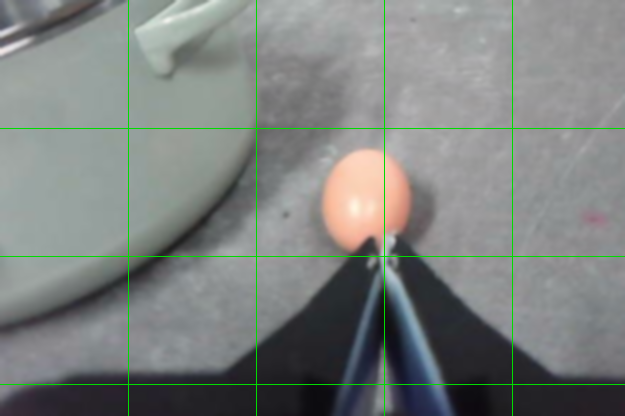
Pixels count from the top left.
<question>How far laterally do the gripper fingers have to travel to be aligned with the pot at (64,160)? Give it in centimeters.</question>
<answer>Left 13.2 centimeters.</answer>
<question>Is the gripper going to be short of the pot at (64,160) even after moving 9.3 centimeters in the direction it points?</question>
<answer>Yes.</answer>
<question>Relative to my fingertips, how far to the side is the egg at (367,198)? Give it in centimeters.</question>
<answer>Left 0.7 centimeters.</answer>
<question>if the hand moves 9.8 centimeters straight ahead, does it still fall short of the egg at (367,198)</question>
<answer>Yes.</answer>
